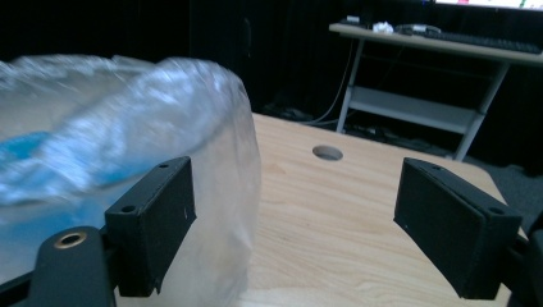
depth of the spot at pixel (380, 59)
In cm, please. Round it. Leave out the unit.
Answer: 178
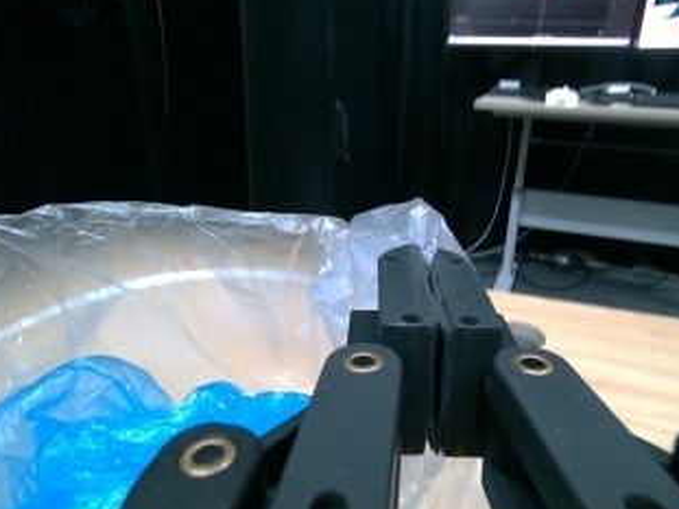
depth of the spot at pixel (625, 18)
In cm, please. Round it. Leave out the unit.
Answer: 144
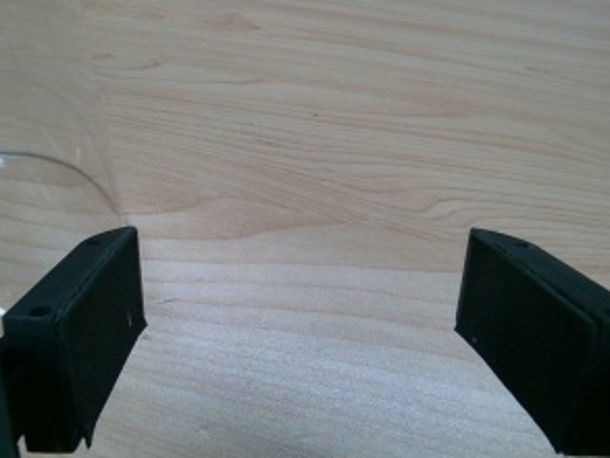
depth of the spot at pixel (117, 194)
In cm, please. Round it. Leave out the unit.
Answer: 19
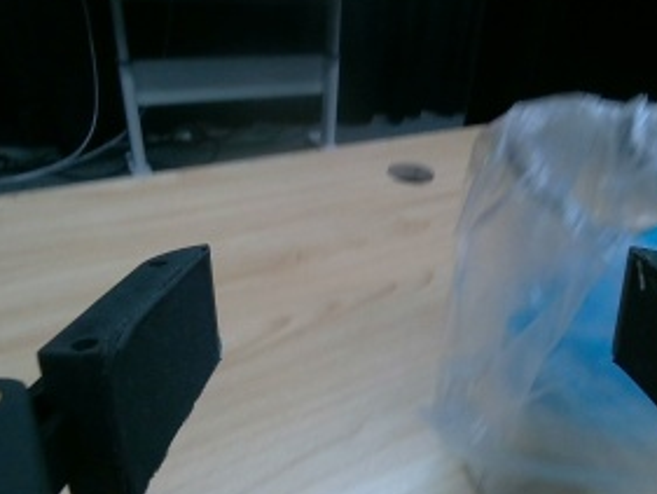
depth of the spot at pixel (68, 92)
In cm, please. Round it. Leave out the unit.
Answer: 184
